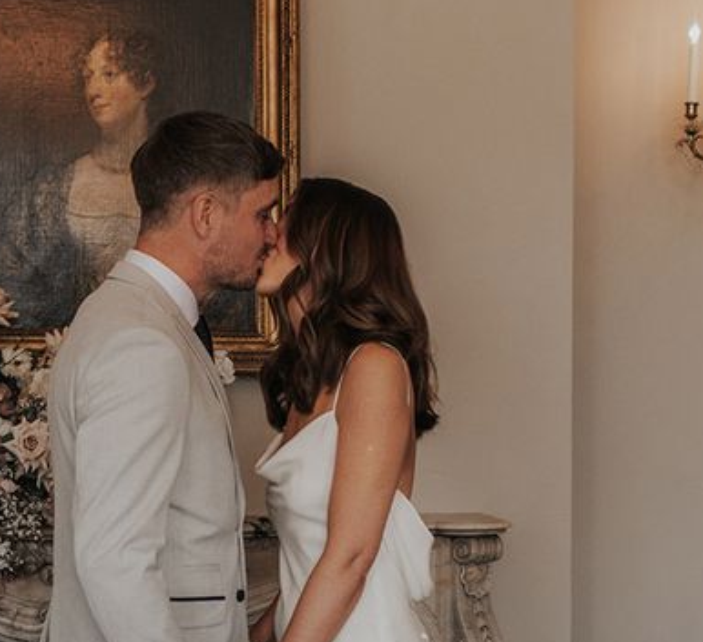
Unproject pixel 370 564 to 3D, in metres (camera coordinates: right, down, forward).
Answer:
(0.03, 0.39, 2.68)

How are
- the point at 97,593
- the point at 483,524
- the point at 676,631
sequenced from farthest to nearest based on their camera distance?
the point at 676,631 → the point at 483,524 → the point at 97,593

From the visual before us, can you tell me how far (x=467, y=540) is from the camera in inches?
138

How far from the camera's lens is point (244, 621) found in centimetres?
269

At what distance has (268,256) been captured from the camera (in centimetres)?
278

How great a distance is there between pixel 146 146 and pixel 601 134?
178cm

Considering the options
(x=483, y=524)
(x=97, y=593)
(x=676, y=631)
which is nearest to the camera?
(x=97, y=593)

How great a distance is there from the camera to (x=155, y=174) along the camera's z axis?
2.63 metres

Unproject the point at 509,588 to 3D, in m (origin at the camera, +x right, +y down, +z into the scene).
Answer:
(0.36, 0.61, 3.79)

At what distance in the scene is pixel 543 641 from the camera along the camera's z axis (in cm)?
380

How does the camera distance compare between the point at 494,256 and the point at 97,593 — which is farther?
the point at 494,256

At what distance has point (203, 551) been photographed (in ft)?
8.56

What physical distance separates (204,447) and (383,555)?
0.38 meters

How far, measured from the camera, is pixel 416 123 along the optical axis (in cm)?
372

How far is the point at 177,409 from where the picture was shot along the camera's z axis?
2470mm

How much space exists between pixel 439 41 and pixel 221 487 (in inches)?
58.4

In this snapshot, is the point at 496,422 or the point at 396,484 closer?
the point at 396,484

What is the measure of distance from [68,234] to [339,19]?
78cm

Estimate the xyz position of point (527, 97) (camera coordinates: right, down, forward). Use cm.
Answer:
(40, -51, 375)

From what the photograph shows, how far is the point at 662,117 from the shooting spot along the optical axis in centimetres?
416

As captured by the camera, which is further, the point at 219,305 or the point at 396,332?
the point at 219,305

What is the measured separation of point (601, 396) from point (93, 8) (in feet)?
5.19

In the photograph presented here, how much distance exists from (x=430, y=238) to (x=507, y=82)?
0.39 m
